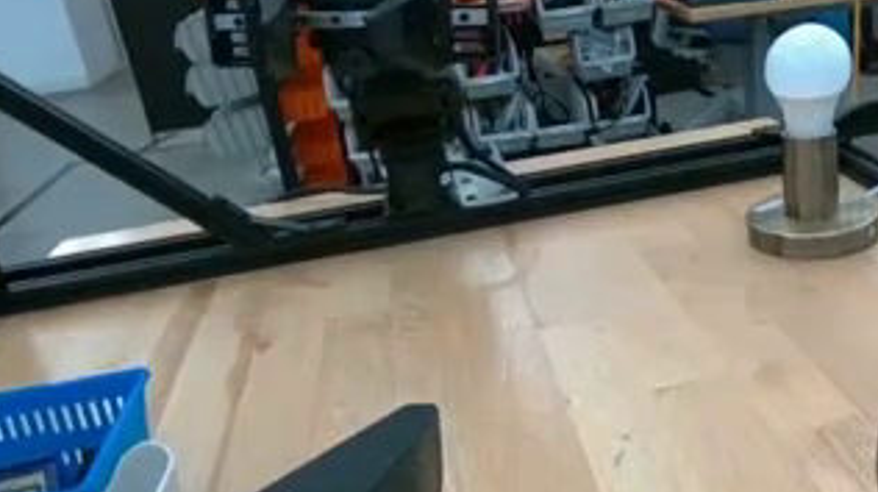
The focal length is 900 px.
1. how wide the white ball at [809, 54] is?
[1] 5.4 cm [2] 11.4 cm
[1]
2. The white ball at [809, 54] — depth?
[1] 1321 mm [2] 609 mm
[2]
